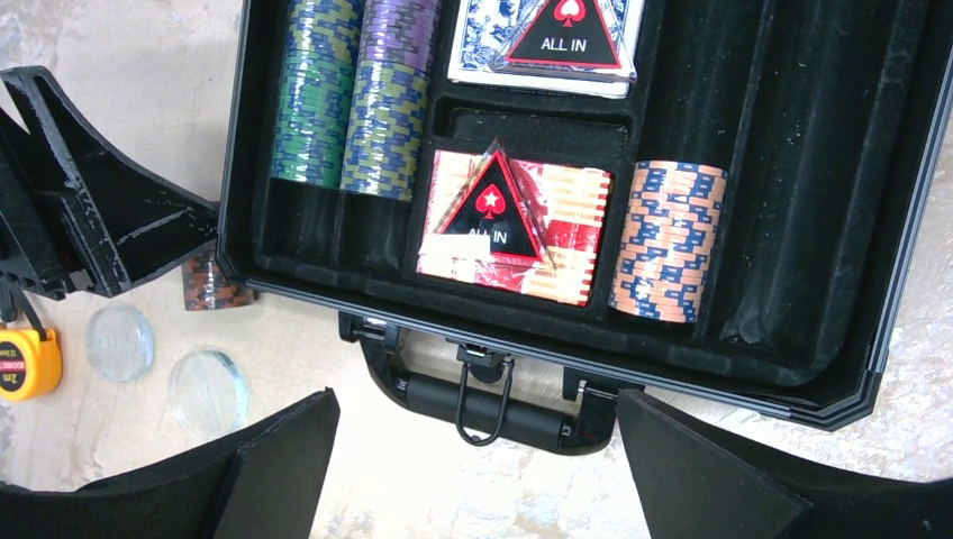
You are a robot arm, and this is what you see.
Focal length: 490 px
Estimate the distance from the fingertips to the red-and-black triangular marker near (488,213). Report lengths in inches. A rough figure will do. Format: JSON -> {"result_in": 5}
